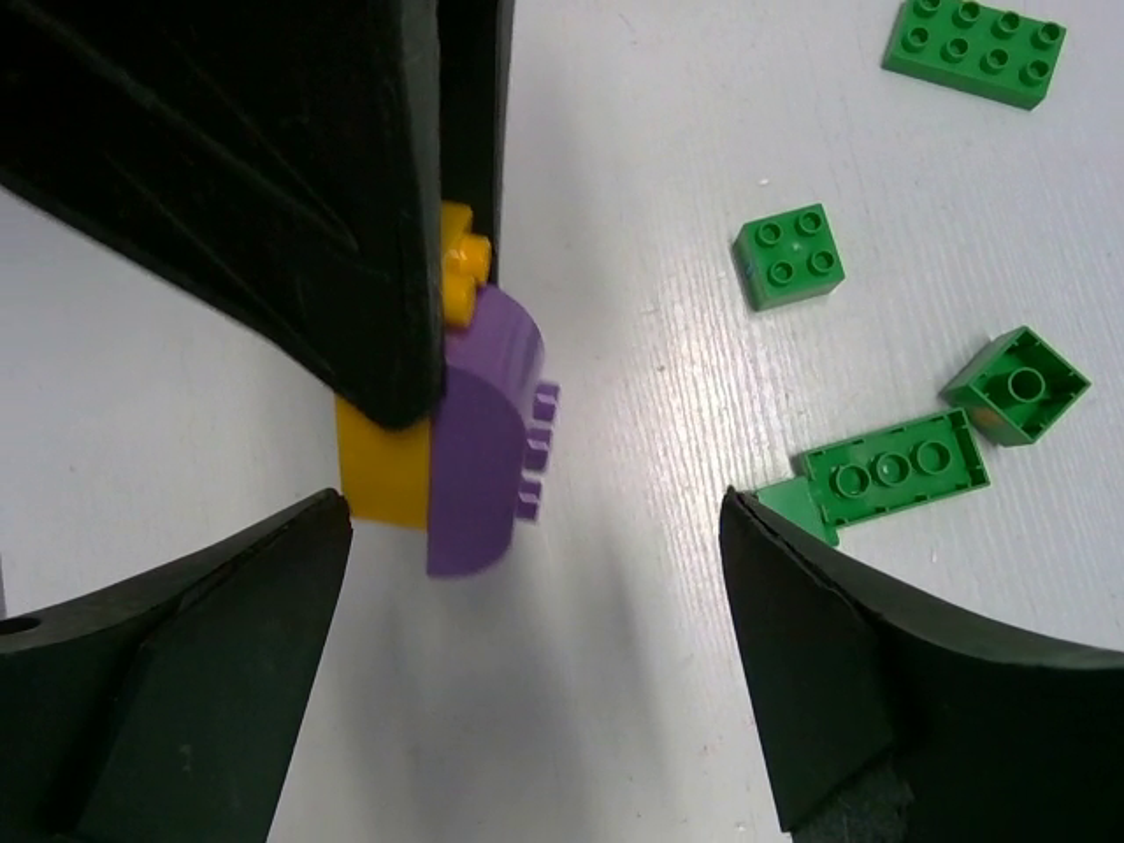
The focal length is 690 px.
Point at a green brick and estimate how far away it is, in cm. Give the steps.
Position in the image: (1021, 385)
Opposite edges: (978, 355), (1052, 422)
Size in pixels = √((1052 - 978)² + (422 - 355)²) = 100 px
Physical size ≈ 3.5 cm
Distance = focal length · physical size / size in pixels = 690 · 3.5 / 100 = 24.1 cm
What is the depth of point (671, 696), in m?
0.27
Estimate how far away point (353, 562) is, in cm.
28.2
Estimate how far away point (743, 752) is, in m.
0.27
